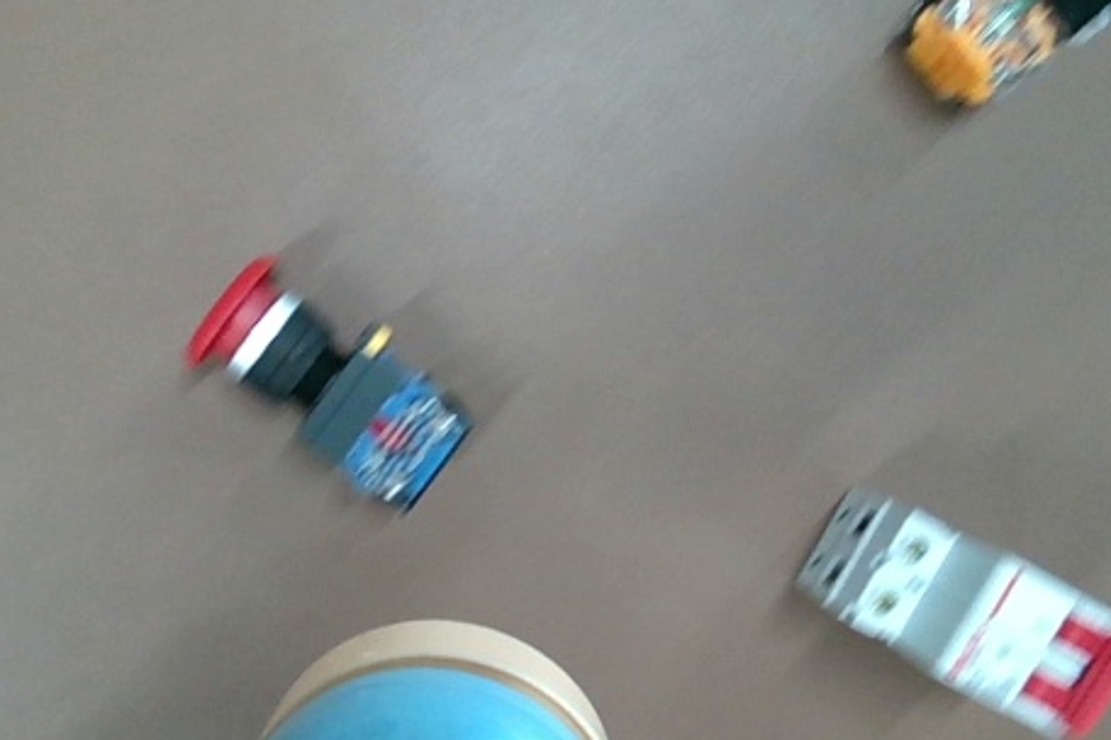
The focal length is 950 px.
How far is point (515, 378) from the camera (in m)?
0.294
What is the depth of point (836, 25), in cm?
28.3
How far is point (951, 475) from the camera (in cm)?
30.9
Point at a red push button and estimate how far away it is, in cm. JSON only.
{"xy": [327, 380], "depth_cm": 26.8}
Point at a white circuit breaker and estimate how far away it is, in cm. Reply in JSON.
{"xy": [966, 619], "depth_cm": 25.4}
